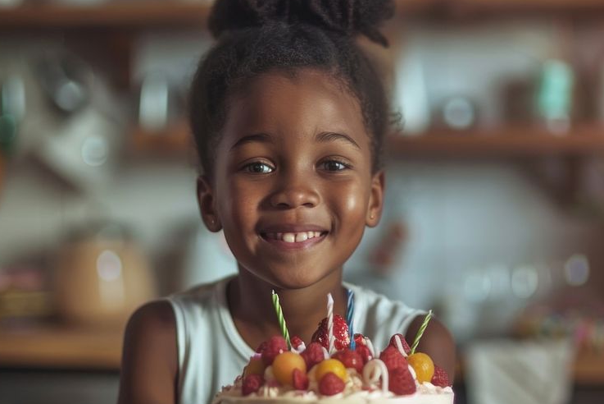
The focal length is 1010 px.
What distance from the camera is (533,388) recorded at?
87.9 inches

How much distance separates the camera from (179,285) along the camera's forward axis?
9.35 feet

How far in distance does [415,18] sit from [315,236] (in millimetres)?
1908

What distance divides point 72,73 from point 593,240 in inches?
62.8

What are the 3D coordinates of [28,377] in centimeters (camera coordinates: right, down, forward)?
(-66, 42, 246)

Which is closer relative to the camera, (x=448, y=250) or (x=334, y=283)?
(x=334, y=283)

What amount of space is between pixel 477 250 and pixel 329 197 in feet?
6.07

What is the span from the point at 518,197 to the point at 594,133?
1.12ft

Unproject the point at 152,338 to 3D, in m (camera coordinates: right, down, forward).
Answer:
(-0.18, 0.17, 1.23)

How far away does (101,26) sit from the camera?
298 centimetres

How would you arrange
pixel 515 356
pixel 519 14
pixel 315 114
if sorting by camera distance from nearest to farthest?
pixel 315 114 < pixel 515 356 < pixel 519 14

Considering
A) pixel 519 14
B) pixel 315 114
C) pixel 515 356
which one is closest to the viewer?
pixel 315 114

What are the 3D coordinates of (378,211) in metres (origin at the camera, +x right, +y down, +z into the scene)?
(0.10, 0.01, 1.30)

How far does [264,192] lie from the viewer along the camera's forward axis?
3.60ft

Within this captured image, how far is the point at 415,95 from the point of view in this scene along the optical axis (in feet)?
9.21

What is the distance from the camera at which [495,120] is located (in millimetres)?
2880

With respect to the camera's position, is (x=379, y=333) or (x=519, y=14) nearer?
(x=379, y=333)

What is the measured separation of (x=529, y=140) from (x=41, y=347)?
1.35 meters

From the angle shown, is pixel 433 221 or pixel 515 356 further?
pixel 433 221

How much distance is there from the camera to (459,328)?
258 centimetres

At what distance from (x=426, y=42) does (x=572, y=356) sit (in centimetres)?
106

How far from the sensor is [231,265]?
278cm

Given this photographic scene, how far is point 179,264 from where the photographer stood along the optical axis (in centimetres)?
289
